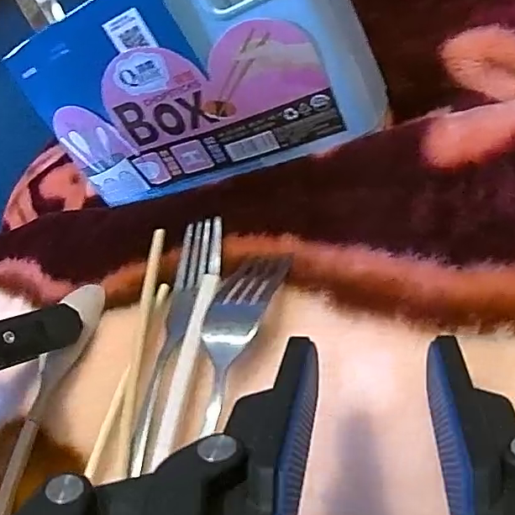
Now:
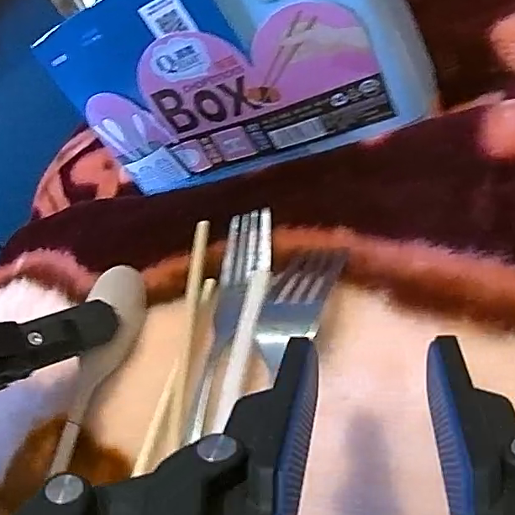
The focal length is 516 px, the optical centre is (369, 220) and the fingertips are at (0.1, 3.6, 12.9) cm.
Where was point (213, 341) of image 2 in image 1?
[164, 342]
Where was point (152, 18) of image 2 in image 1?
[115, 33]
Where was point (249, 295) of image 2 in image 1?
[199, 298]
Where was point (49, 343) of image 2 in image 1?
[21, 342]
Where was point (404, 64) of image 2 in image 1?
[354, 79]
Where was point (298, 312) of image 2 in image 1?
[242, 314]
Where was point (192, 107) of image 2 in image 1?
[152, 121]
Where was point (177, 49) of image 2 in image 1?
[138, 64]
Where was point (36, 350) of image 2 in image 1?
[9, 349]
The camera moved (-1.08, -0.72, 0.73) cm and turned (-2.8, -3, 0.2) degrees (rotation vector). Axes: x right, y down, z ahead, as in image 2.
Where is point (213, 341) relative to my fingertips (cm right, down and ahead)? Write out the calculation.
Same point in image 1: (164, 342)
Lens distortion: too large to triangulate
Depth by eye ≈ 18.7 cm
Right of the camera ≈ -5.9 cm
Down from the camera ≈ 4.6 cm
Offset = (right, down, depth) - fingertips = (-5.9, 4.6, 18.7) - (0.1, 3.6, 12.9) = (-6.0, 1.0, 5.8) cm
Between the fingers? no
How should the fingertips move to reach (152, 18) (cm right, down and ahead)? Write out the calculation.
Same point in image 1: (115, 33)
Lens distortion: too large to triangulate
Depth by eye ≈ 19.7 cm
Right of the camera ≈ -9.4 cm
Down from the camera ≈ -8.8 cm
Offset = (right, down, depth) - fingertips = (-9.4, -8.8, 19.7) - (0.1, 3.6, 12.9) = (-9.5, -12.4, 6.8) cm
Between the fingers? no
